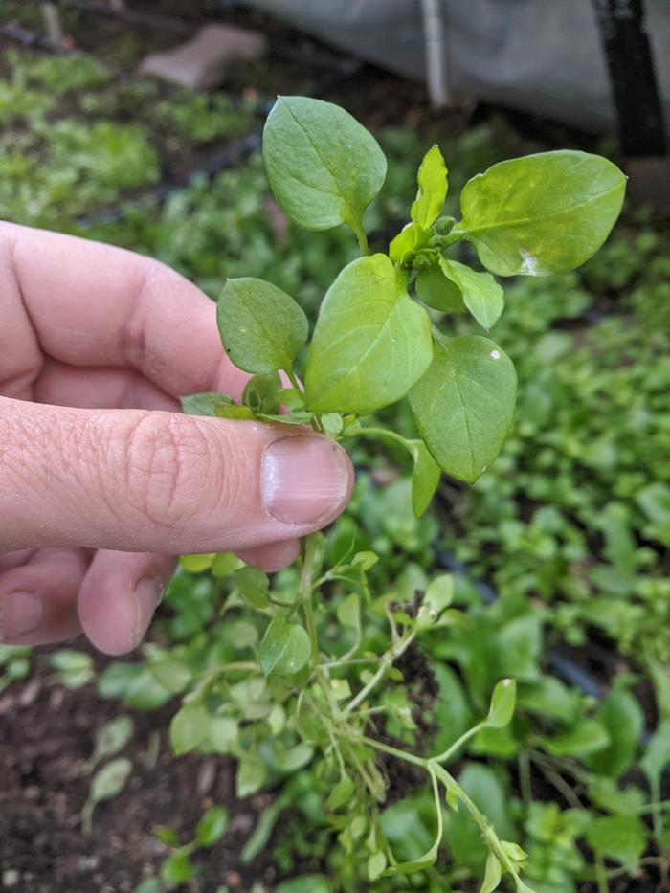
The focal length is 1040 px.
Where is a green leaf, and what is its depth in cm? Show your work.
Position in the image: (542, 212)
Endpoints: (465, 234), (624, 187)
Apparent size = sqrt((624 - 465)^2 + (234 - 187)^2) = 166 px
Actual size: about 2.8 cm
Depth = focal length * actual size / apparent size = 1040 * 2.8 / 166 = 17.5 cm
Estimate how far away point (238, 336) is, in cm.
18.9
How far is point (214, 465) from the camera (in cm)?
21.0
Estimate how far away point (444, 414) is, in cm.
18.0
